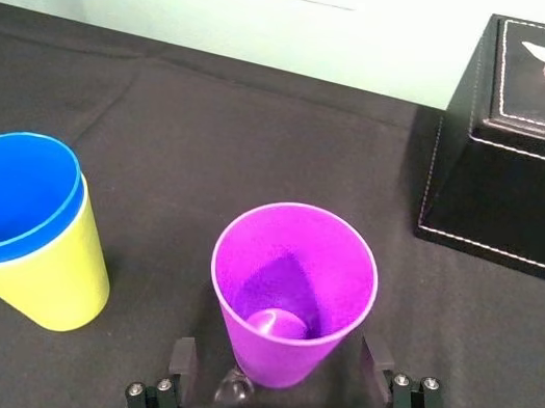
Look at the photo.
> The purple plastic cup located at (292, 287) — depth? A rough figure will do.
22 cm
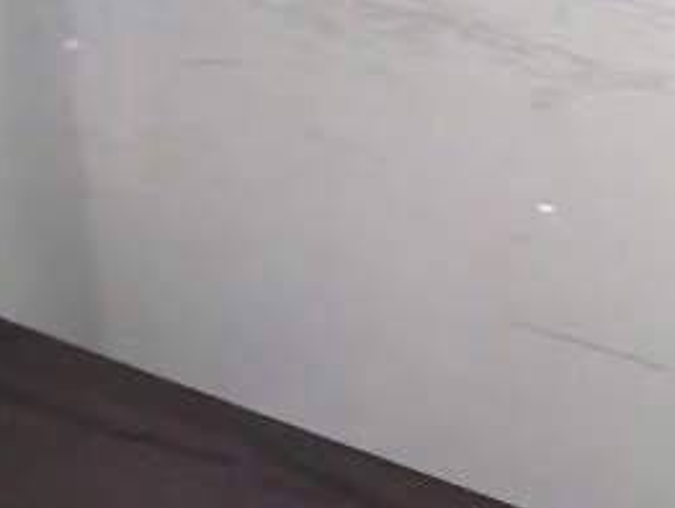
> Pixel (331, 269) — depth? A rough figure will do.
78 cm
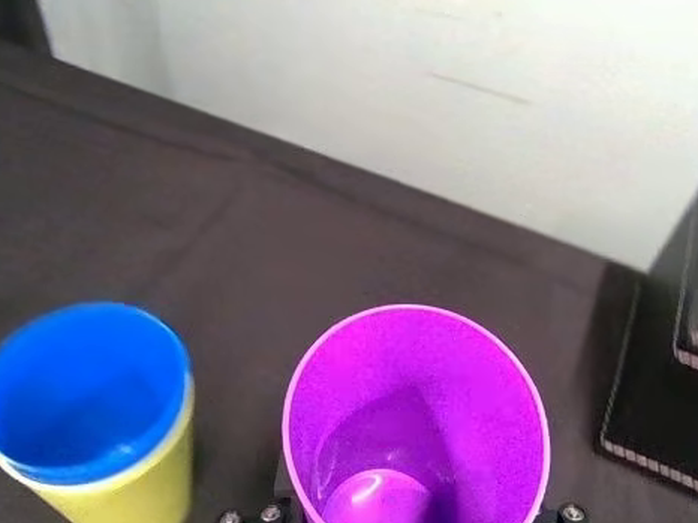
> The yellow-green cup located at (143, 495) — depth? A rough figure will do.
20 cm
